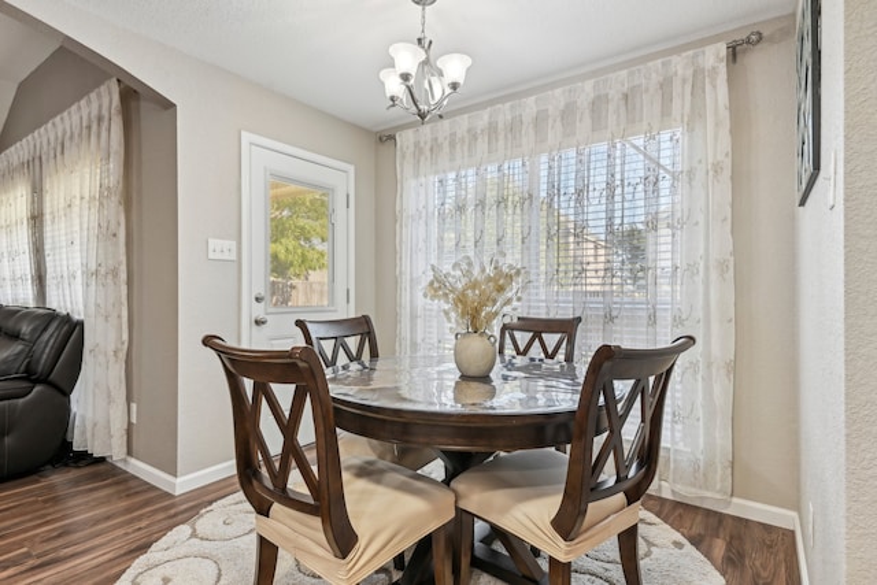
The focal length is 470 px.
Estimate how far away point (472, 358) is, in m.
1.863
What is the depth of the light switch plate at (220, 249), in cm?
284.4
